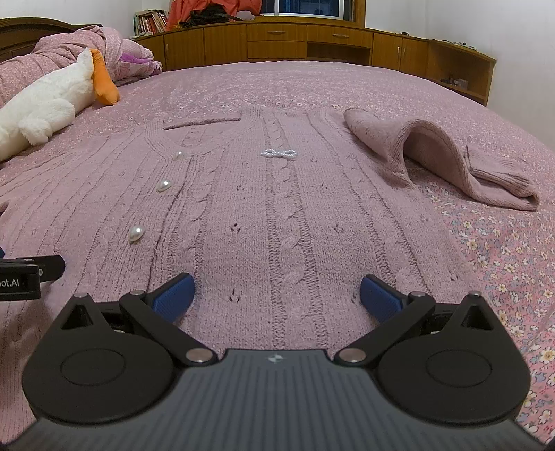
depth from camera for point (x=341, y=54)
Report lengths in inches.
About 87.1 inches.
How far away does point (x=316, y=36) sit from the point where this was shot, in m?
About 1.997 meters.
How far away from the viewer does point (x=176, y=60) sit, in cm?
About 200.0 centimeters.
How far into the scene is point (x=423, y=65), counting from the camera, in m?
About 1.921 meters.
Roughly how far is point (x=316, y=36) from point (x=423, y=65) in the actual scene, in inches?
About 42.6 inches.
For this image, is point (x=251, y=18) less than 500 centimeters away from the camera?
Yes.
